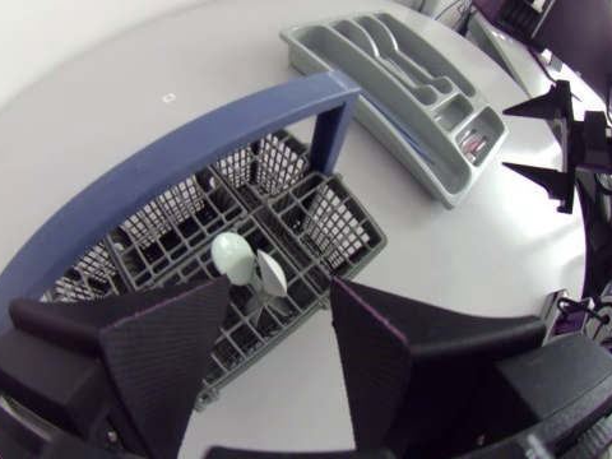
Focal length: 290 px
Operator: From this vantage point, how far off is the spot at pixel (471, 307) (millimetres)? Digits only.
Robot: 320
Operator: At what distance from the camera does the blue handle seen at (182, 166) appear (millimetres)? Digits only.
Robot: 82
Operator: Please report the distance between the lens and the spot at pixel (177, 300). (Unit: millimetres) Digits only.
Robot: 70
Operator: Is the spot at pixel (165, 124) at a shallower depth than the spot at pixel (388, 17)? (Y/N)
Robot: Y
